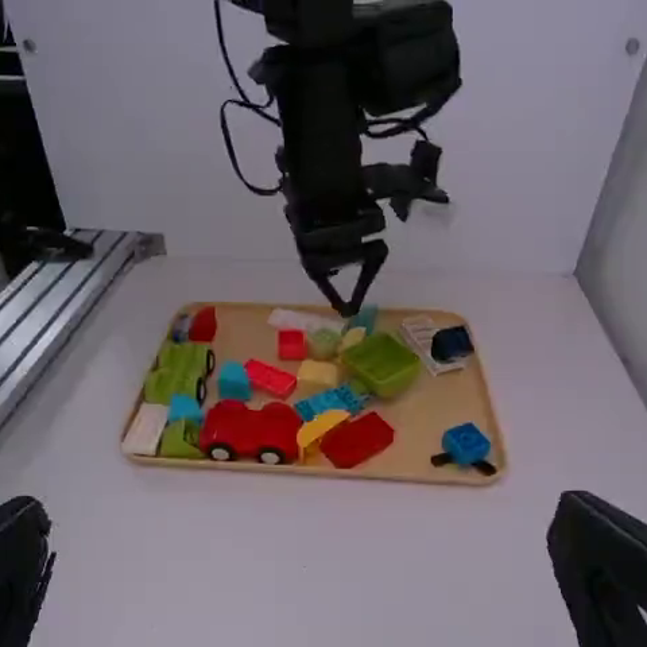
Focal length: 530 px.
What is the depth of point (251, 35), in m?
0.641
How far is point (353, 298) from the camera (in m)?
0.453
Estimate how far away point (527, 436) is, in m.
0.536
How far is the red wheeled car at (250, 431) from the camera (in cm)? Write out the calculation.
Real span ≈ 8.9 cm
Edges: (203, 427), (296, 435)
Span in pixels = √((296 − 203)² + (435 − 427)²) = 93 px
Depth = focal length × real span ÷ span in pixels = 530 × 8.9 ÷ 93 = 50.7 cm
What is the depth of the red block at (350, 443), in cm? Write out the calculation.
Real span ≈ 6.8 cm
Edges: (326, 457), (386, 423)
Span in pixels = √((386 − 326)² + (457 − 423)²) = 69 px
Depth = focal length × real span ÷ span in pixels = 530 × 6.8 ÷ 69 = 52.2 cm
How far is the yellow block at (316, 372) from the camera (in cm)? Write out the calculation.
Real span ≈ 4.2 cm
Edges: (300, 369), (337, 377)
Span in pixels = √((337 − 300)² + (377 − 369)²) = 38 px
Depth = focal length × real span ÷ span in pixels = 530 × 4.2 ÷ 38 = 58.6 cm
